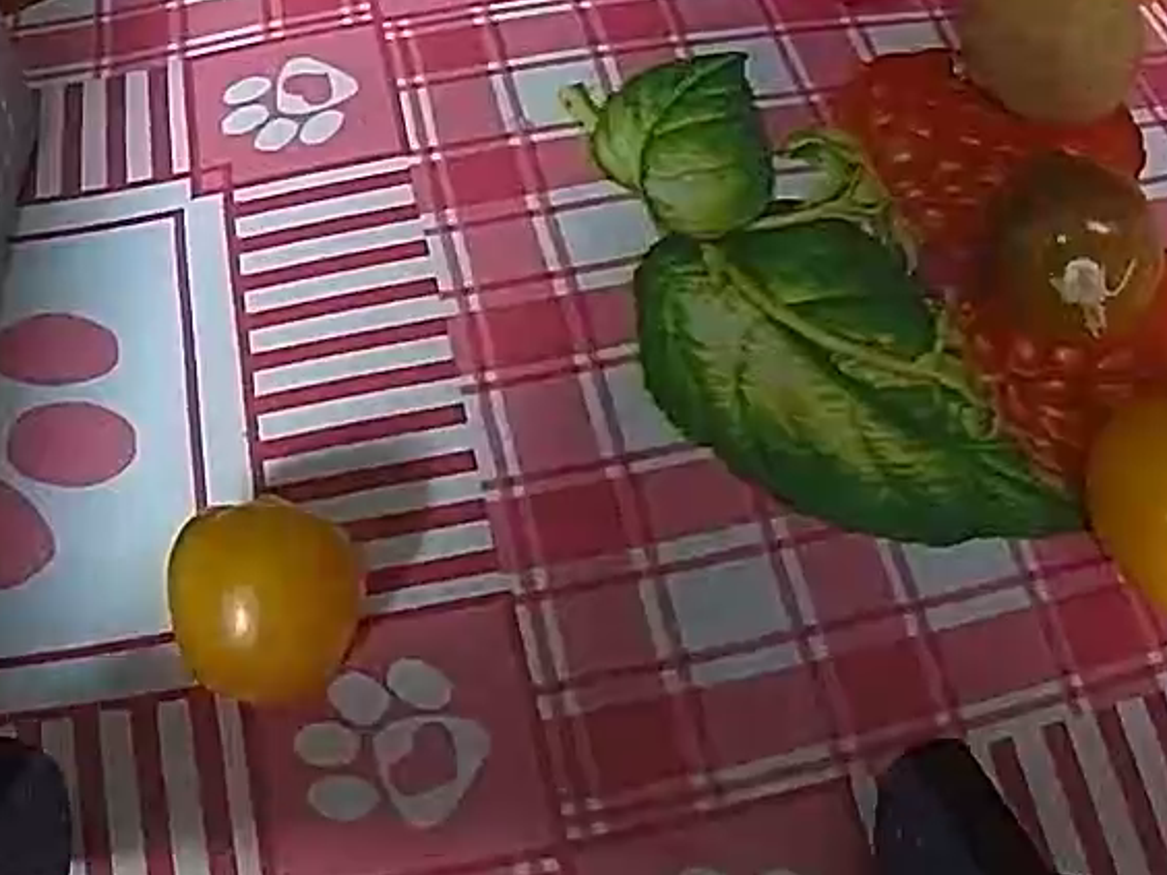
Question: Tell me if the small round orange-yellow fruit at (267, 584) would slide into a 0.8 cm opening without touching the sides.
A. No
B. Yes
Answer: A

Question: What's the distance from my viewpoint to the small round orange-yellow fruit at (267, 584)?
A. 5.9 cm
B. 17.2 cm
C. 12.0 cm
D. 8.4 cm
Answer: C

